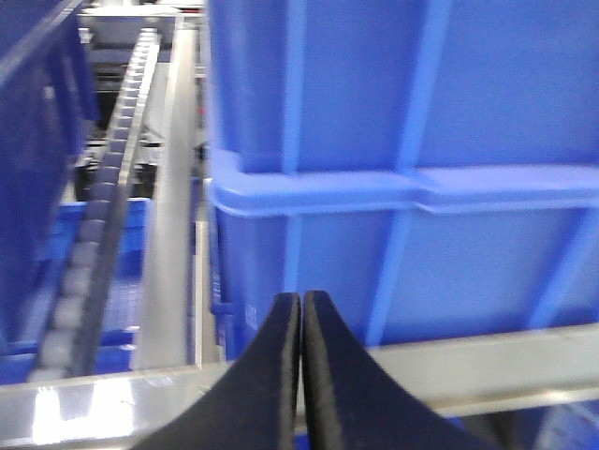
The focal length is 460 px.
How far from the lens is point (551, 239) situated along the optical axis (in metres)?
0.323

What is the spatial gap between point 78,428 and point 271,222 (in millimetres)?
185

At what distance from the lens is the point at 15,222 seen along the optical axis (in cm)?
38.8

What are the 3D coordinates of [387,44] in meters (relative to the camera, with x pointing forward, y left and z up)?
(0.242, -0.046, 0.086)

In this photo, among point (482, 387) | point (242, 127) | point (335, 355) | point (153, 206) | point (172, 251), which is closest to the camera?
point (335, 355)

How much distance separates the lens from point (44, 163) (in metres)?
0.474

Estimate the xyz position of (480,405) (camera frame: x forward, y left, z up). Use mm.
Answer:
(358, -139, -150)

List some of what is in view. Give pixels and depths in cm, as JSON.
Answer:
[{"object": "metal shelf beam", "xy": [523, 365], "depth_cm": 36.1}]

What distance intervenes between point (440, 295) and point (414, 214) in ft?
0.274

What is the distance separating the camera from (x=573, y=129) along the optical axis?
28.9cm

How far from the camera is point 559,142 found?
0.959ft

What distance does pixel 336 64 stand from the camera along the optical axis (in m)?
0.242

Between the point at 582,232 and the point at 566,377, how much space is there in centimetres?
13.1

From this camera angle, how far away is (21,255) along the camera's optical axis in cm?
40.0

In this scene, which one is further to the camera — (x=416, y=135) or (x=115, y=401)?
(x=115, y=401)

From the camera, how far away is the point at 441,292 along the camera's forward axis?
1.104ft

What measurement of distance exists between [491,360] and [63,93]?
514mm

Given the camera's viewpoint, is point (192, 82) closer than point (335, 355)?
No
